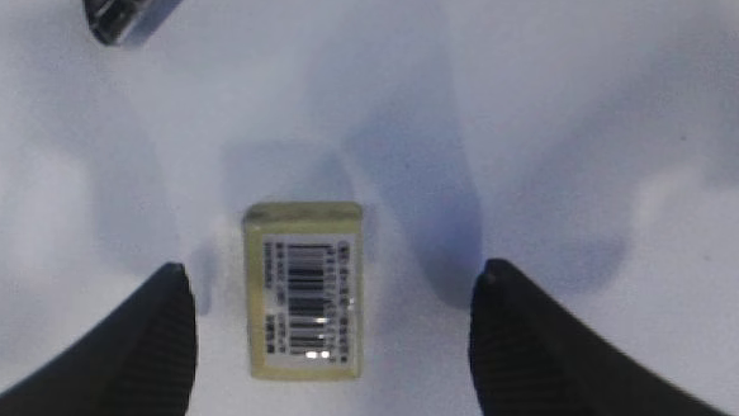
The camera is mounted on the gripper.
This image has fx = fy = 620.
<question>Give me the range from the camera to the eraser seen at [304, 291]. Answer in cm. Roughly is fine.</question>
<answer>11</answer>
